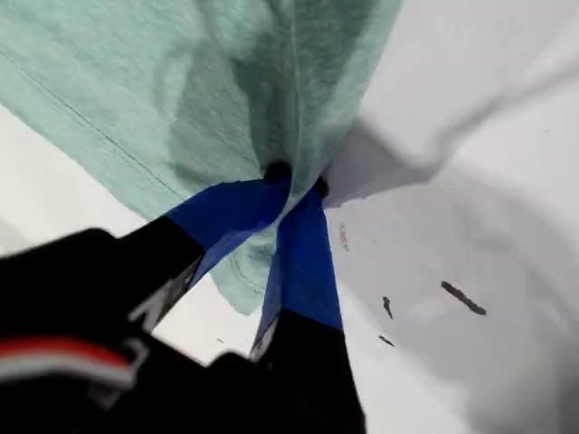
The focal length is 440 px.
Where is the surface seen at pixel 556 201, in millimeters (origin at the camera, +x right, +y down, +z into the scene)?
(60, -4, 99)

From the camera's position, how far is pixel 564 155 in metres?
0.092

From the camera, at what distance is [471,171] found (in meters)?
0.104

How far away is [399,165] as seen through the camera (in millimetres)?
113

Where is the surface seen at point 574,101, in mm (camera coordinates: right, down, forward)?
(54, -22, 85)

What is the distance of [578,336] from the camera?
120mm

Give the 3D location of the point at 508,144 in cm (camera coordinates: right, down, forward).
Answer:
(4.8, -1.6, 9.6)

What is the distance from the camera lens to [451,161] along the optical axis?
10.5 cm

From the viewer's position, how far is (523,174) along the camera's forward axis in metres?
0.099

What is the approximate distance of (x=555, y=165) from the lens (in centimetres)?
9.4

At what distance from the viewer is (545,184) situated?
0.098m

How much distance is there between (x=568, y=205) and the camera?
9.8 cm
